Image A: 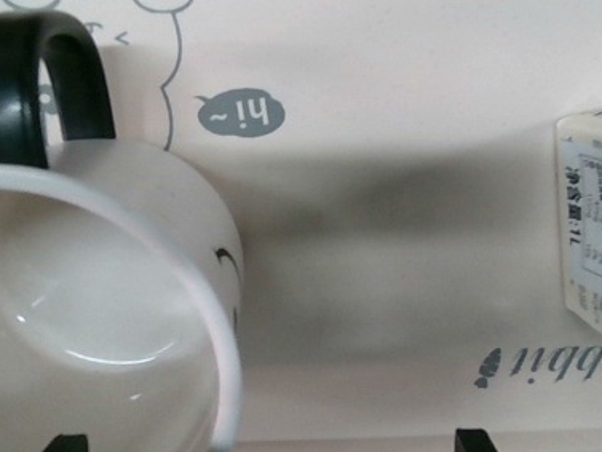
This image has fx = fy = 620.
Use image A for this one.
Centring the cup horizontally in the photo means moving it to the right.
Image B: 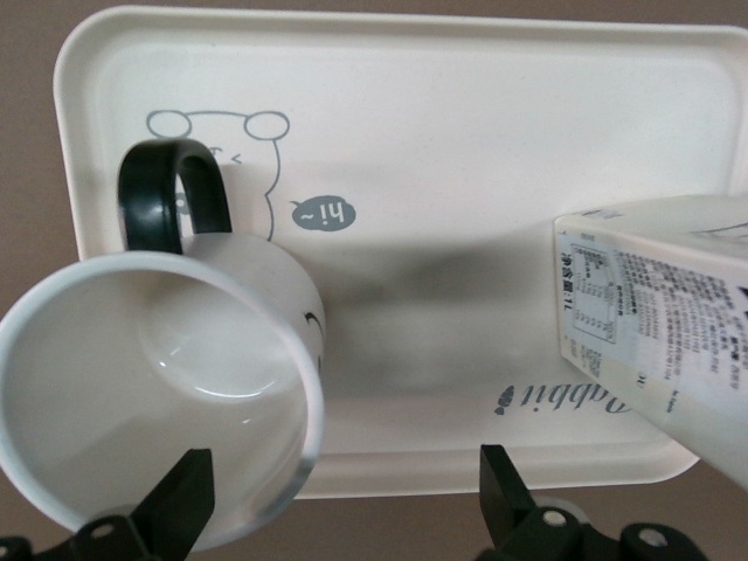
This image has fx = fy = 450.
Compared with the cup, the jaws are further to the right in the image.
